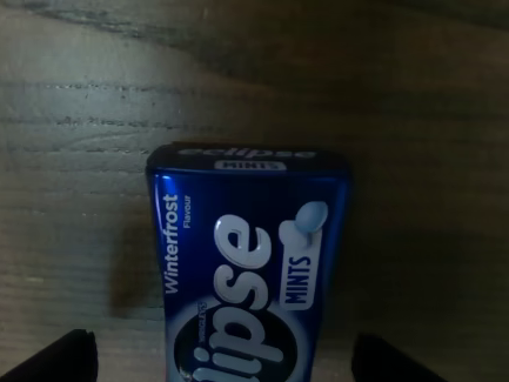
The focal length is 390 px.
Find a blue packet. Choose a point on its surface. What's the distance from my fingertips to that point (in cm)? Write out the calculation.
Where the fingertips would meet: at (230, 333), depth ≈ 9.9 cm
Blue packet: at (248, 203), depth ≈ 7.0 cm
Forward = object depth - fingertip depth = 7.0 - 9.9 = -2.9 cm
Right of the fingertips ≈ 0.3 cm
Down from the fingertips ≈ -3.3 cm
Total distance = √(forward² + right² + down²) = √((-2.9)² + 0.3² + (-3.3)²) = 4.4 cm
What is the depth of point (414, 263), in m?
0.099
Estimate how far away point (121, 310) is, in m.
0.106
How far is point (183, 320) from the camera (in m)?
0.079
